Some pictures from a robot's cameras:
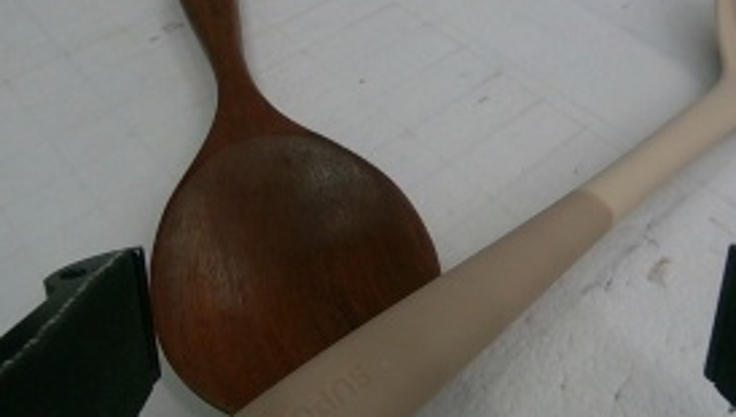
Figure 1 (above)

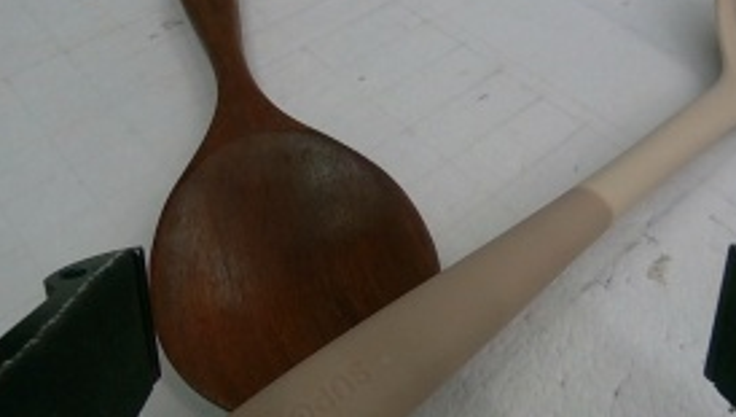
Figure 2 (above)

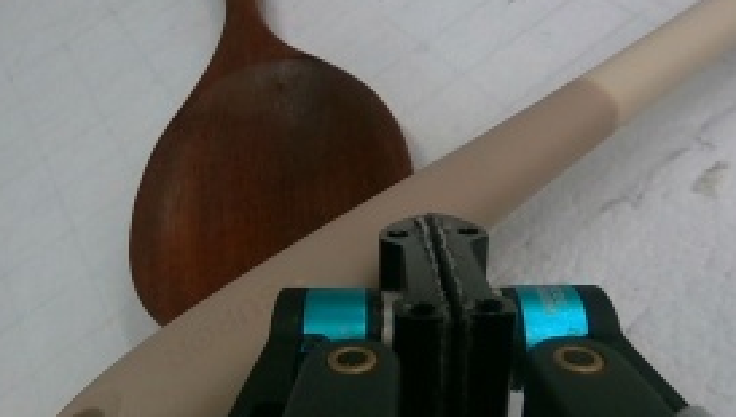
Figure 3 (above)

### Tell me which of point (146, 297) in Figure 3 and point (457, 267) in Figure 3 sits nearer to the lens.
Point (457, 267) in Figure 3.

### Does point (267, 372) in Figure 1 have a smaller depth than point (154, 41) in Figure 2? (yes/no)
Yes.

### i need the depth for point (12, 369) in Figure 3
0.151 m.

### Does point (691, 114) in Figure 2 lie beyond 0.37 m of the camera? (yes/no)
No.

